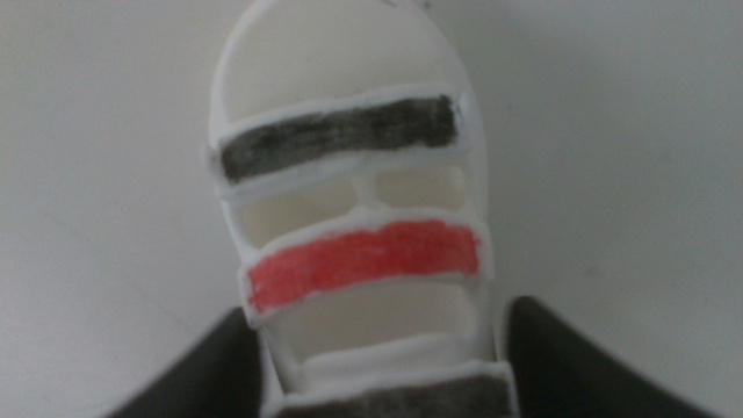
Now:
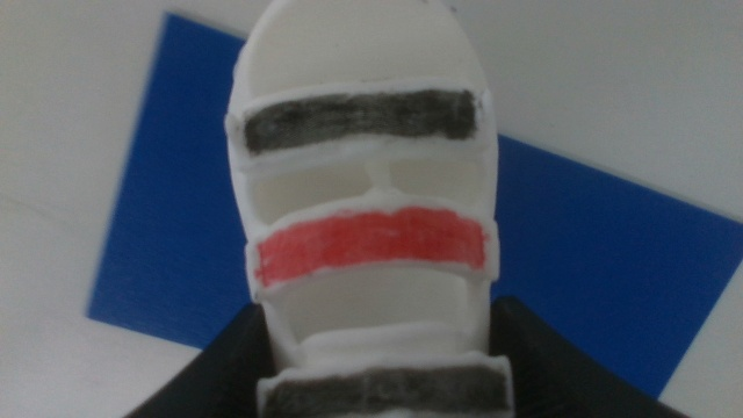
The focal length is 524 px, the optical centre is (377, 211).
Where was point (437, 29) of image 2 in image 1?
moved
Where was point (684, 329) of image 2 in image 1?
out of view
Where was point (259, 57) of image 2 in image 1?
moved
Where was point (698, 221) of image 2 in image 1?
out of view
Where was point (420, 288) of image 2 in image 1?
moved
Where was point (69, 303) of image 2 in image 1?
out of view
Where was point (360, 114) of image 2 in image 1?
moved
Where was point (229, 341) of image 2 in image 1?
on the gripper
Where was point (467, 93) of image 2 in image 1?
moved
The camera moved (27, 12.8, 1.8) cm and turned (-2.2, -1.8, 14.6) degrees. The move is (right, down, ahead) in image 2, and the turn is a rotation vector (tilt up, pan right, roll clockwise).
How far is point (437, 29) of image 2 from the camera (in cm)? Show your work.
Match in image 1: it moved, so can't triangulate
Depth ≈ 9.3 cm
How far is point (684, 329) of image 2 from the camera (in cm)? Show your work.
Match in image 1: out of view, so can't triangulate
Depth ≈ 19.1 cm
